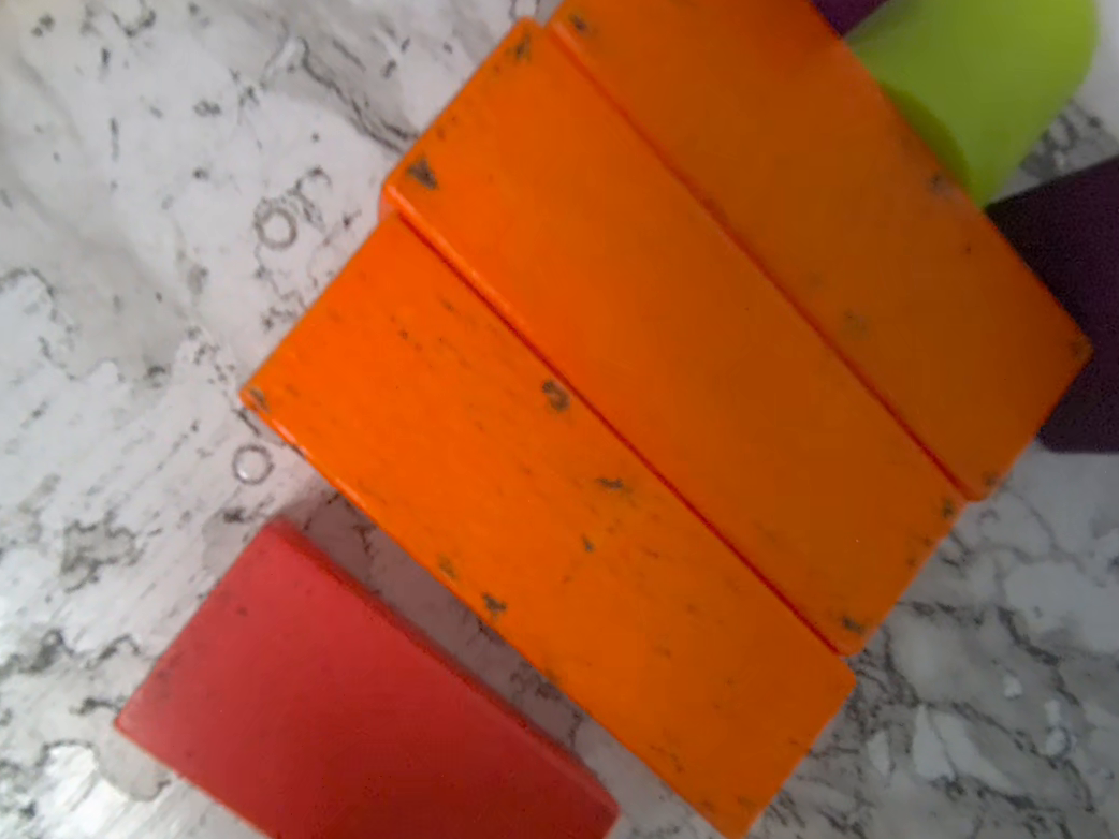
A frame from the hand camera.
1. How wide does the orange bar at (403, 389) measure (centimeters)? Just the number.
2.8
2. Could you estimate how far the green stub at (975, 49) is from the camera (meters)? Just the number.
0.098
